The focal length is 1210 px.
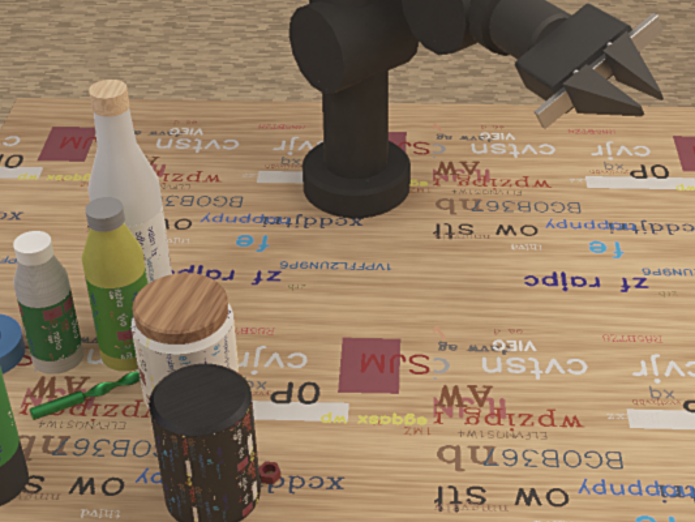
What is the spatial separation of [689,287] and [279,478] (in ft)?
1.44

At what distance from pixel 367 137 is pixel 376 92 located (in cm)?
5.0

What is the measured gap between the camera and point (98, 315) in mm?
1022

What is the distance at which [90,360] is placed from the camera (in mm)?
1066

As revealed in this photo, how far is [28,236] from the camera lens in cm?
99.9

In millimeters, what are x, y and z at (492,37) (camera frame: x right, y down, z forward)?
(122, -188, 1019)

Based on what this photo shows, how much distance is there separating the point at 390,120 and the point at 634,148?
0.894 ft

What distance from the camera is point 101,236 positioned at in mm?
979

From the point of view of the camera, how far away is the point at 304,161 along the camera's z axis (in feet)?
4.10

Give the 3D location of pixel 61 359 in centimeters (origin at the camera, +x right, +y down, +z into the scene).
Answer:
(-24.6, 8.5, 104.6)

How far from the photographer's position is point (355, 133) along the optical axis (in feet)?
3.90

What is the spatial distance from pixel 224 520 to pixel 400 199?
44.3 centimetres

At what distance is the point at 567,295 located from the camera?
1124 millimetres

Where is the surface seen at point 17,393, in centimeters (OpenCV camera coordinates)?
(-28.1, 11.3, 103.6)

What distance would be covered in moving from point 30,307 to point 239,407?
0.24 meters

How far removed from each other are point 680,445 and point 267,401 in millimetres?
341

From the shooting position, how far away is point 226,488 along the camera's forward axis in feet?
2.91

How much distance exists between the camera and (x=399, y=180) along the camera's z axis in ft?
4.01
